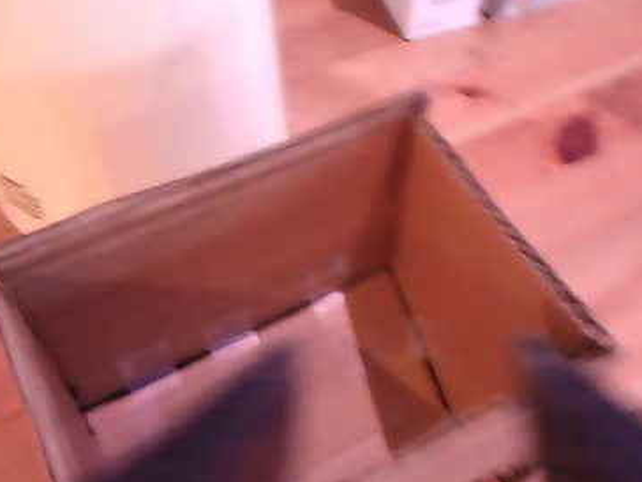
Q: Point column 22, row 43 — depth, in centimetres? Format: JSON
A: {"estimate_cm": 28.0}
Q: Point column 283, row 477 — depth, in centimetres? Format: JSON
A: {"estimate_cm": 11.9}
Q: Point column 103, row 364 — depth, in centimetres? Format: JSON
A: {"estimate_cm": 34.0}
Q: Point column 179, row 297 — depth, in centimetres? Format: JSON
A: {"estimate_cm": 32.0}
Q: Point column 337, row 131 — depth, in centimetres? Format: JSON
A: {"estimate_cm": 27.5}
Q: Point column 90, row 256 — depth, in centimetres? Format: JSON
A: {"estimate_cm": 26.3}
